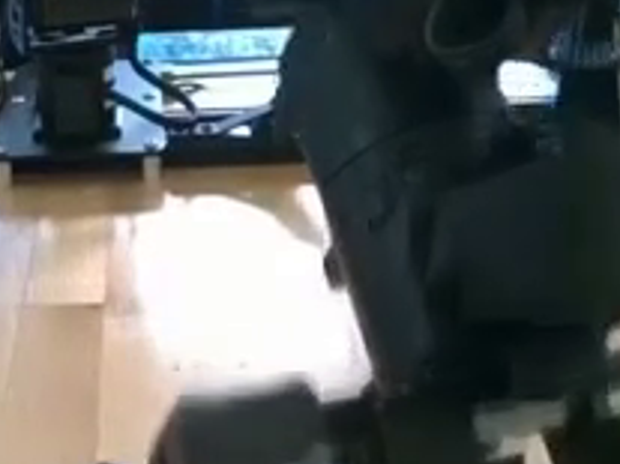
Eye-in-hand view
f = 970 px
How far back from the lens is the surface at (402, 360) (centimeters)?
25.4

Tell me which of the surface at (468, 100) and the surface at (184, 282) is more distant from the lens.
surface at (184, 282)

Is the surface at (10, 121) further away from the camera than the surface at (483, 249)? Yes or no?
yes

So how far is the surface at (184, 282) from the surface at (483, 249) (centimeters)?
36.2

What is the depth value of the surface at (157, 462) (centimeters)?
24.5

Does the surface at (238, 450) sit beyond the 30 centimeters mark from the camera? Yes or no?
no

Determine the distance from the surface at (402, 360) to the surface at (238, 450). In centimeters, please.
5.2

